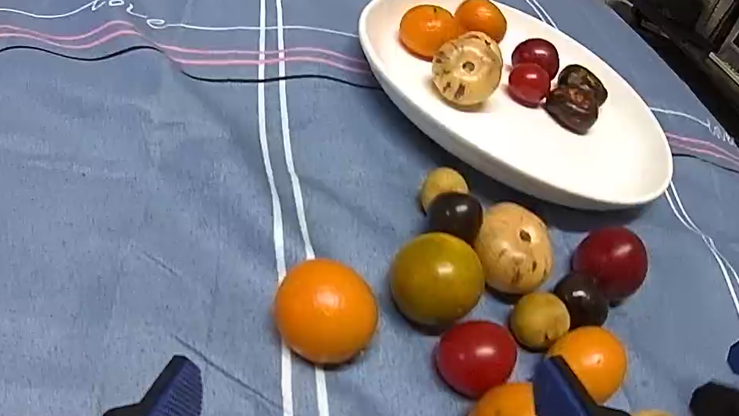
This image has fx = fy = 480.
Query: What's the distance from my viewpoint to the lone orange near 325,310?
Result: approx. 165 millimeters
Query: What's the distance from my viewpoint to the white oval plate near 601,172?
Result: approx. 318 millimeters
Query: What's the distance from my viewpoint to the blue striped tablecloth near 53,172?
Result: approx. 203 millimeters
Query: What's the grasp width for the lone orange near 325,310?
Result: approx. 39 millimeters
